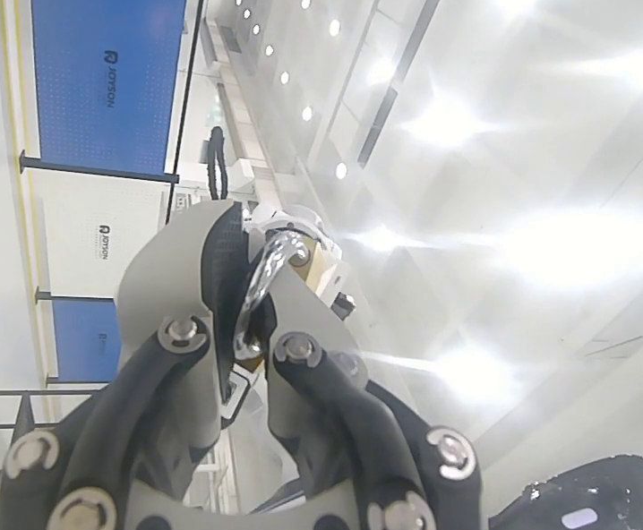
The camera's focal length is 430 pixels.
If I'm looking through this camera, how far away is the surface at 137,45, in feet?
Answer:
8.3ft
I need to know: is the surface at 24,373 nearer the camera than the surface at 159,115 is?
Answer:
No
Give the depth of the surface at 56,34 relative to the camera. Give it in feet.
Answer:
7.7ft
